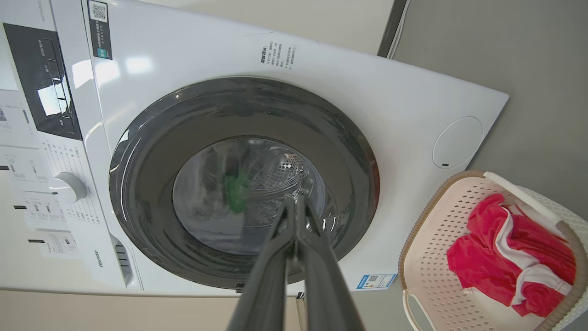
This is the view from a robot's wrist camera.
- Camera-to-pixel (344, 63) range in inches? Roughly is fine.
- About 13 in
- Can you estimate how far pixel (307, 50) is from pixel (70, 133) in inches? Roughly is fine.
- About 16 in
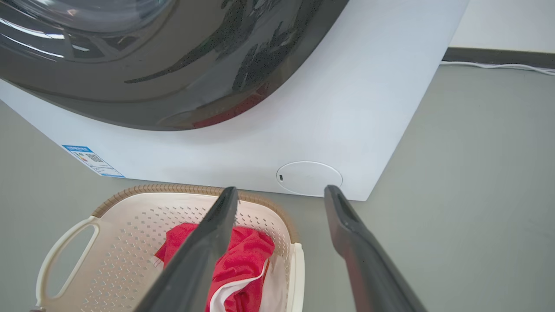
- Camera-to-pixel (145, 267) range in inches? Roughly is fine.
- About 14 in
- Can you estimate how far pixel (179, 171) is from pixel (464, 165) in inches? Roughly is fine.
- About 22 in
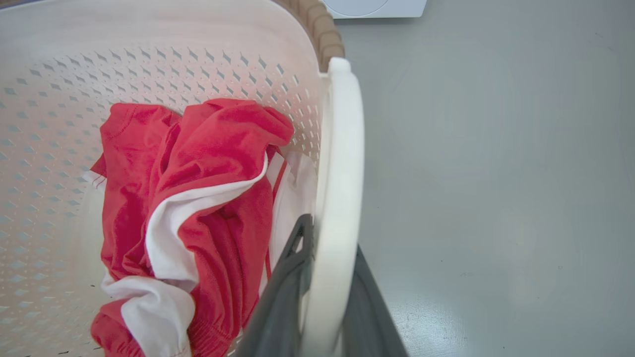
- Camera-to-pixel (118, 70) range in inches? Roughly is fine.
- About 6 in
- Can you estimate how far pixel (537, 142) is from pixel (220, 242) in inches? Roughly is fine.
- About 10 in
